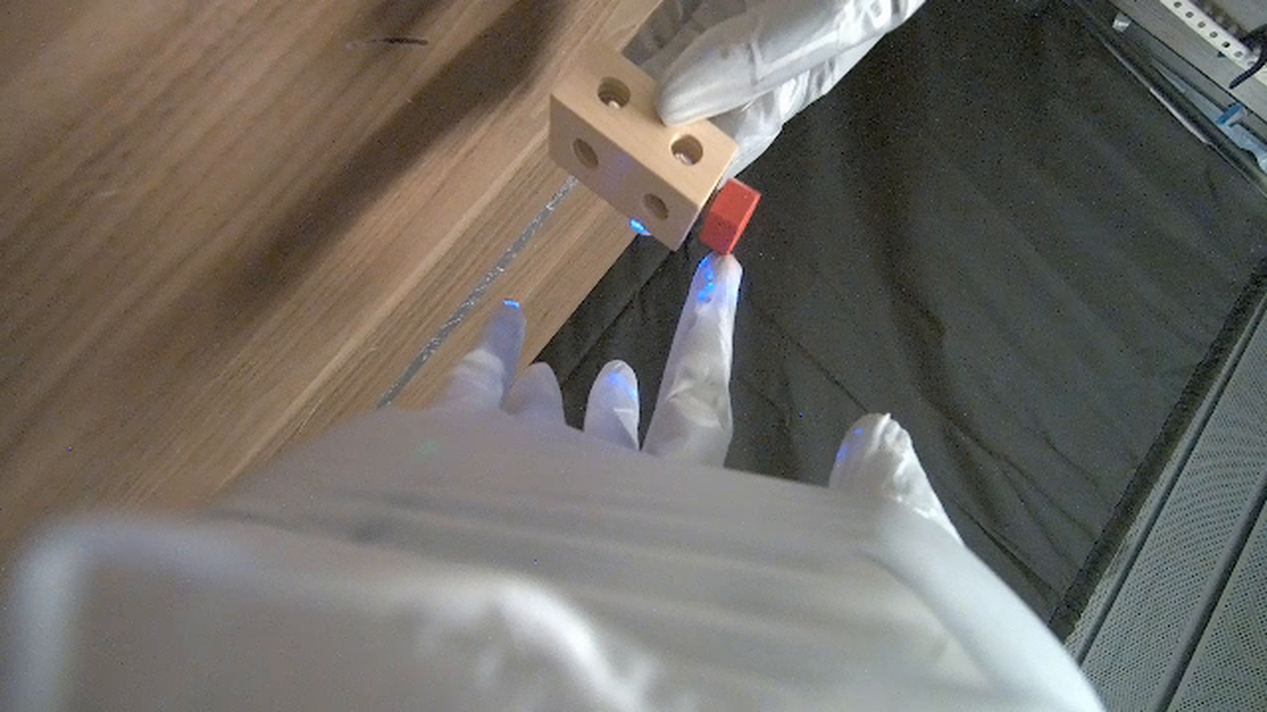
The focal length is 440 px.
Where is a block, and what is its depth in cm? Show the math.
Position in the image: (648, 165)
Endpoints: (558, 86), (706, 198)
Span in the image = √((706 − 558)² + (198 − 86)²) = 186 px
Actual span ≈ 5.0 cm
Distance from the camera = focal length × actual span / span in the image = 440 × 5.0 / 186 = 11.8 cm
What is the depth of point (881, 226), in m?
0.686
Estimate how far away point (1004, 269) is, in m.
0.687
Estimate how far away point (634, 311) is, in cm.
64.5
